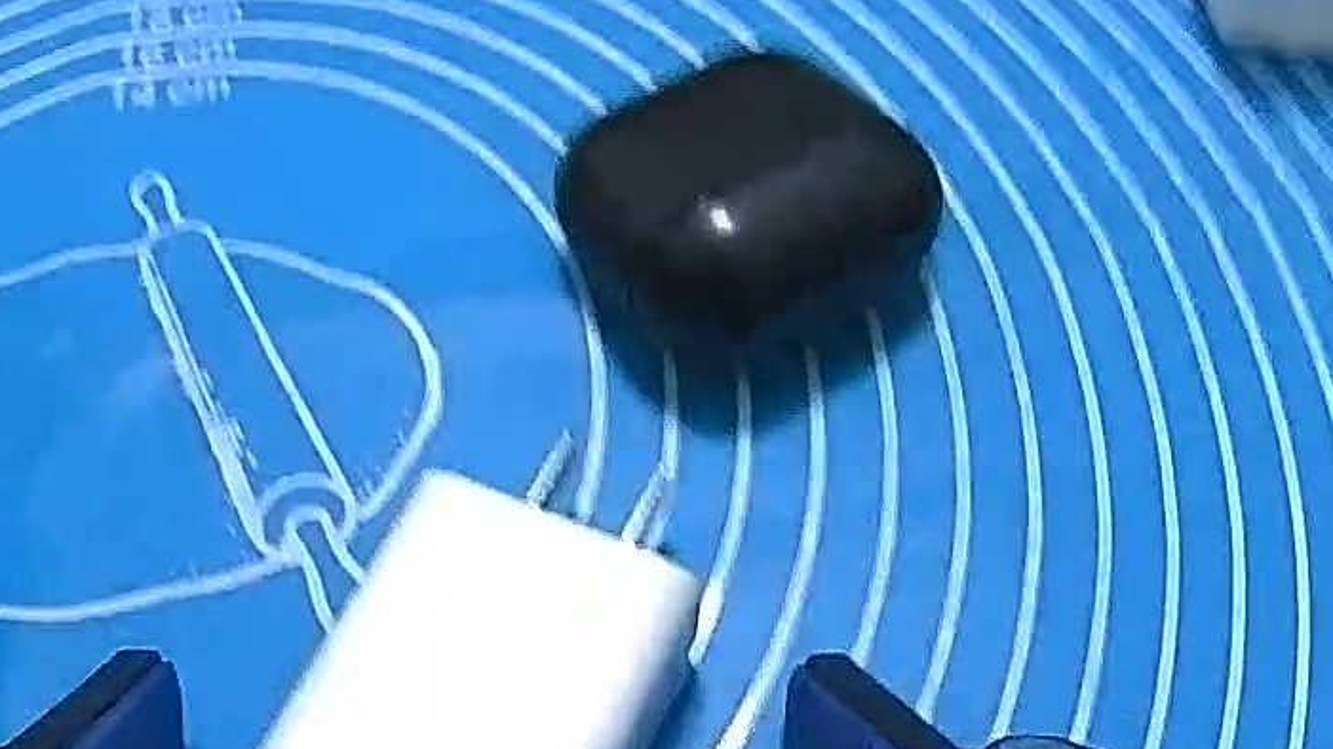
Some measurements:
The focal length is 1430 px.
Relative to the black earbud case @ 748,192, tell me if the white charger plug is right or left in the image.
left
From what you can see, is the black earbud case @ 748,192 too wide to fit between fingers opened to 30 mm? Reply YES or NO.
YES
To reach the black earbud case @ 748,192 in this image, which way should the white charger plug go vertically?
up
